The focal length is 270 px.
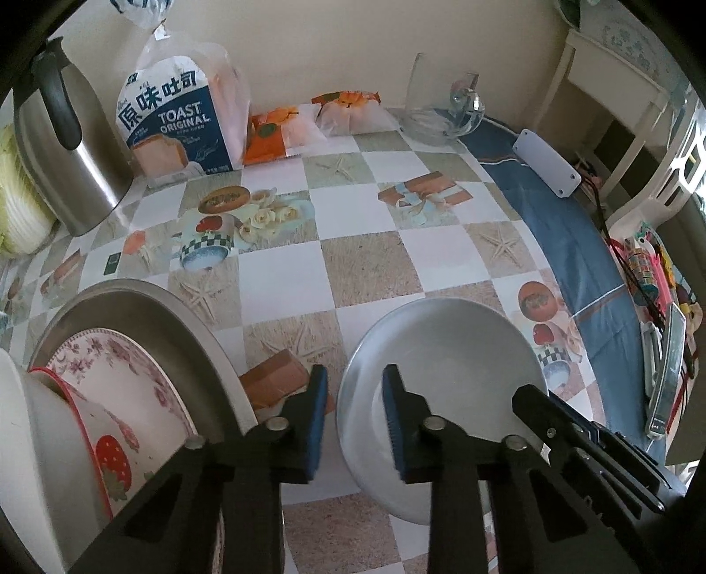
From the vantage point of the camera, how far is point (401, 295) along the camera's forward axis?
0.645 feet

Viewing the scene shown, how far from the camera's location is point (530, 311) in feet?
0.655

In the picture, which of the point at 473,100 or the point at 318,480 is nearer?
the point at 318,480

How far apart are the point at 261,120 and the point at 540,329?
35.0cm

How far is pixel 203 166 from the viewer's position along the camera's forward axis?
23.1cm

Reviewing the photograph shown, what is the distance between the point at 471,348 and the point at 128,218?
0.354 m

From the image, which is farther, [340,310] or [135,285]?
[340,310]

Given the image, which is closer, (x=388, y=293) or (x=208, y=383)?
(x=208, y=383)

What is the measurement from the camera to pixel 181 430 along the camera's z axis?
0.108 m

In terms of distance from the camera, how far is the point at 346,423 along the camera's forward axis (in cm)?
11.3

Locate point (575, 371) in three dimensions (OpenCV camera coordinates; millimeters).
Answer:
(201, 61, 177)

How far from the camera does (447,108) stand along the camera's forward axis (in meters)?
0.260

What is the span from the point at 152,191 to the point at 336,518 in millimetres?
364

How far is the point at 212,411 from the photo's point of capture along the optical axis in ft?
0.330

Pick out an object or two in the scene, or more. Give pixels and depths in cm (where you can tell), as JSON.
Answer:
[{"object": "steel pan", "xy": [146, 309], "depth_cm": 12.0}, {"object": "checkered table", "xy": [362, 265], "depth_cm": 20.5}, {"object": "pink floral plate", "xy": [119, 367]}, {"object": "steel kettle", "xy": [66, 146]}, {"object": "toast bag", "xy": [177, 115], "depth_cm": 16.4}, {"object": "plain white plate", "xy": [446, 349], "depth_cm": 15.4}]

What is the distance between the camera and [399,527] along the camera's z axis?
12.6 cm

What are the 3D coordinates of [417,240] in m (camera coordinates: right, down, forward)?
(0.055, -0.053, 0.221)

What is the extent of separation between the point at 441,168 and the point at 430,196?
5.9 centimetres
